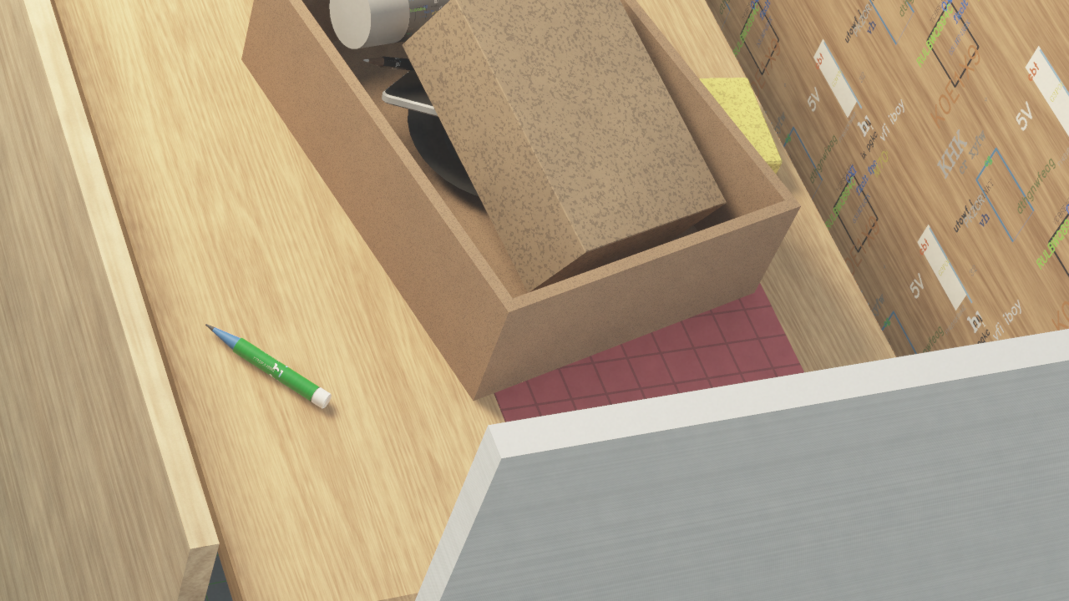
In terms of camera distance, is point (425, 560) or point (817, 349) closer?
point (425, 560)

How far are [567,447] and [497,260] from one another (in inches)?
30.22

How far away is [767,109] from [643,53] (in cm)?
87.1

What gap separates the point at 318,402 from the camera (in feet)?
5.487

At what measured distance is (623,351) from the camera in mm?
1794

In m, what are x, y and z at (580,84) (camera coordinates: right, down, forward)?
(0.038, -0.180, 1.773)

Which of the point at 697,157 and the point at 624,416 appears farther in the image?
the point at 697,157

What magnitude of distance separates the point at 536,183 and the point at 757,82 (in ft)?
3.392

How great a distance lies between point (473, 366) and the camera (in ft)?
5.591

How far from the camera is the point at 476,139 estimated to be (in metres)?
1.755

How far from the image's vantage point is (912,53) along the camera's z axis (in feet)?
7.805

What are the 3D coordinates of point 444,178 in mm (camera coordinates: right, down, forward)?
(-78, -106, 1835)

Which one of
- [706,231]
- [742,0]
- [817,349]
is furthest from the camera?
[742,0]

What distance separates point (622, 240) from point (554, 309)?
102 millimetres

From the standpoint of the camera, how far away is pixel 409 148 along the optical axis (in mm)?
1870

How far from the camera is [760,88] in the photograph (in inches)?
105.95

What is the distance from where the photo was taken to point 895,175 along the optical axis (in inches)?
96.08
